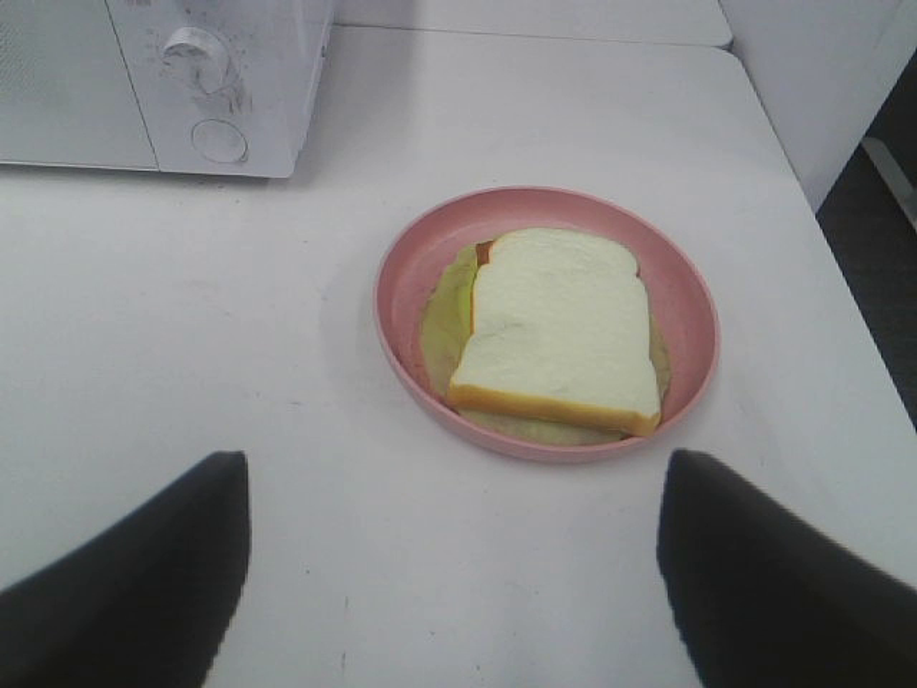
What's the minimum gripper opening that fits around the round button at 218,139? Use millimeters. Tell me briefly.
Just about 36 mm.

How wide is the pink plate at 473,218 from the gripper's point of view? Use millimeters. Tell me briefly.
Around 202 mm across.

